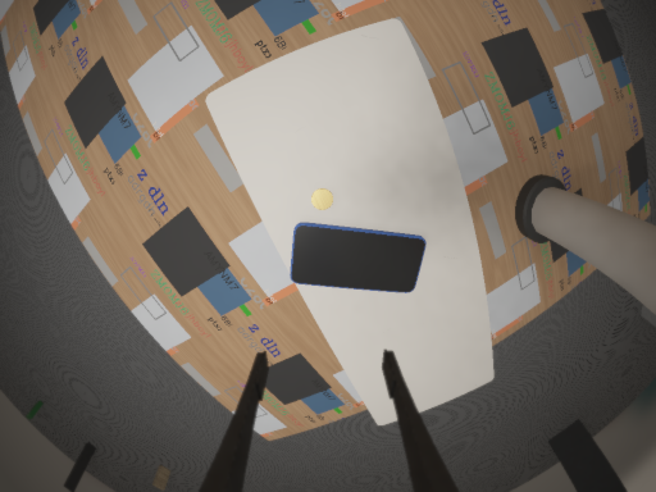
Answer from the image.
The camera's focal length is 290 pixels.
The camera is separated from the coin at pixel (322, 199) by 301 mm.
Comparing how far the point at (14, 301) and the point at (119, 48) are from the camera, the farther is the point at (14, 301).
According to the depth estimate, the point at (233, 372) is 388 mm from the camera.
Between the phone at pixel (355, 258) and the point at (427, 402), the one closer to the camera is the phone at pixel (355, 258).
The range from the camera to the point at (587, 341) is 1302 mm.
